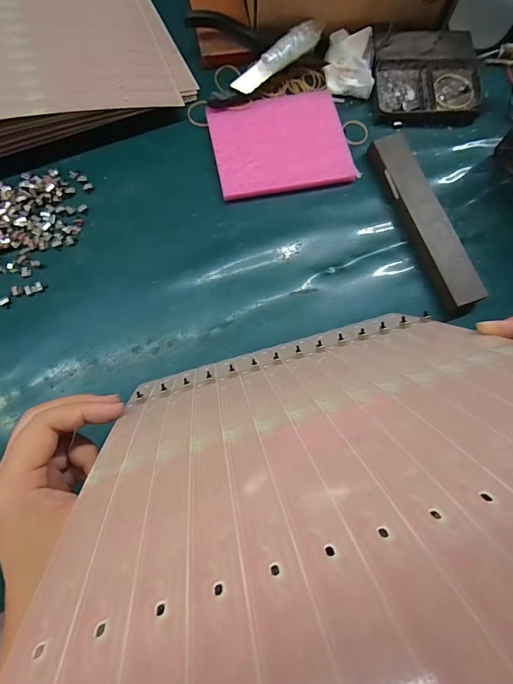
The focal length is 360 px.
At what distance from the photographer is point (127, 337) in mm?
331

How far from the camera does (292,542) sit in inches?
4.44

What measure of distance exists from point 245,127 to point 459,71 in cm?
24.9

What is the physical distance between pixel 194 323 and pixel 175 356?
36 mm

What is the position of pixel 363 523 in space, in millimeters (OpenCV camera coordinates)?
(34, 57, 113)

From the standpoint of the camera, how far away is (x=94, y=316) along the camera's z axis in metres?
0.333

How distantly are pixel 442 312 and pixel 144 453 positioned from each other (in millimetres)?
292

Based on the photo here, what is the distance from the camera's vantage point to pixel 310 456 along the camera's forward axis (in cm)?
14.9

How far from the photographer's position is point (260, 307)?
34.0 centimetres

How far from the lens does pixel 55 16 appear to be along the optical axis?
0.378 meters

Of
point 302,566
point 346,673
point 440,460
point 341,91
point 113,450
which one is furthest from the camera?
point 341,91

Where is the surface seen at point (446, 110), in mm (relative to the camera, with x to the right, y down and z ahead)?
(209, -254, 394)

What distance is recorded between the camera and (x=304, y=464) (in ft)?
0.475

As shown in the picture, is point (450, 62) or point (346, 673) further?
point (450, 62)

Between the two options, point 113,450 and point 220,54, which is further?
point 220,54

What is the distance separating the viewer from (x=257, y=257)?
1.150 feet

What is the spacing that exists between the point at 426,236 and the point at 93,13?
1.397 feet

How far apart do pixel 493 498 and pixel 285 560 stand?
6.7cm

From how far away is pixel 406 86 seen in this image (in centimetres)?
39.6

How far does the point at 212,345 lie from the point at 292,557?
0.236 m

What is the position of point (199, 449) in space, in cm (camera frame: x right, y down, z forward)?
(-2.8, 5.2, 17.5)

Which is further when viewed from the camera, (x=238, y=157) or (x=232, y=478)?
(x=238, y=157)

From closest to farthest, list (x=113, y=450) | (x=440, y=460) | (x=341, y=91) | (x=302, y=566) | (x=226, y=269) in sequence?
(x=302, y=566) < (x=440, y=460) < (x=113, y=450) < (x=226, y=269) < (x=341, y=91)
